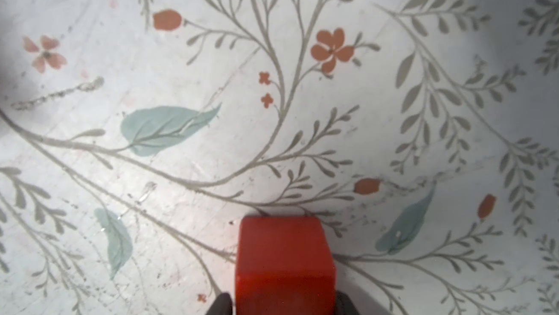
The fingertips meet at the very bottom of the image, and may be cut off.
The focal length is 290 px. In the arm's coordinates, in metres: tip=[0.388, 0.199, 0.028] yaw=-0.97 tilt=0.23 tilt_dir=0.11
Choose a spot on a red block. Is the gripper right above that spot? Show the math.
Red block: pixel (284, 268)
Spot straight below the gripper: (286, 310)
Offset right in the image ≈ -0.001 m
Offset up in the image ≈ 0.021 m
Image right, in the arm's axes = (cos(yaw), sin(yaw)) = (cos(-0.97), sin(-0.97)) = (0.565, -0.825)
Image up, in the arm's axes = (-sin(yaw), cos(yaw)) = (0.825, 0.565)
Move = offset right * image right + offset up * image up = -0.001 * (0.565, -0.825) + 0.021 * (0.825, 0.565) = (0.017, 0.013) m
Goal = tip + move = (0.388, 0.199) + (0.017, 0.013) = (0.405, 0.212) m
Distance to move = sqrt(0.017^2 + 0.013^2) = 0.021 m
Lined up (within 0.02 m)? 0.021 >= 0.02, so no
